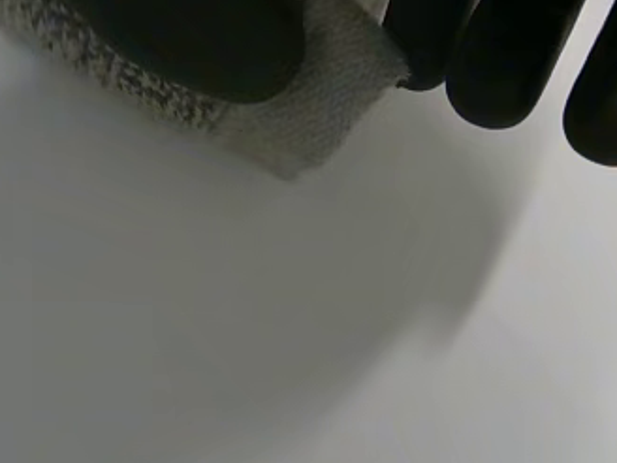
Q: what depth is the surface at (298, 462) at
A: about 13.3 cm
Q: what depth is the surface at (503, 270) at
A: about 17.4 cm
Q: what depth is the surface at (520, 441) at
A: about 15.9 cm
